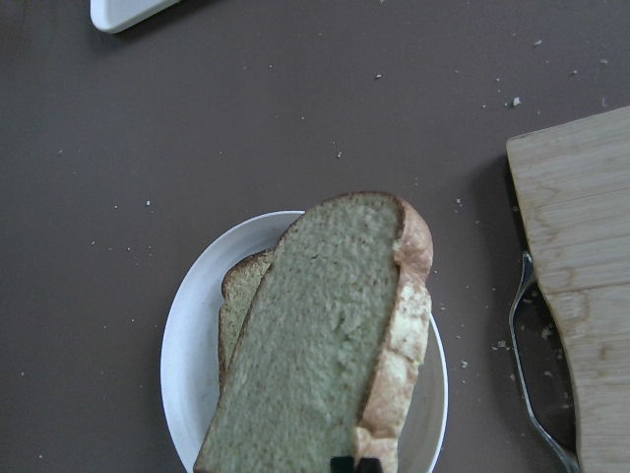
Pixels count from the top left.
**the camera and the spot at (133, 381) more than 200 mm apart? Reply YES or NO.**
YES

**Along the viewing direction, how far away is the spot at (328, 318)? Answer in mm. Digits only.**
164

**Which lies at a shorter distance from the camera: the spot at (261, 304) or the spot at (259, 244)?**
spot at (261, 304)

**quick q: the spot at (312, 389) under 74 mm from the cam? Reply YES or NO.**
NO

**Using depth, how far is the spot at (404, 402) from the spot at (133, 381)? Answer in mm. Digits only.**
300

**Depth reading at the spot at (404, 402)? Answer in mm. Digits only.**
141

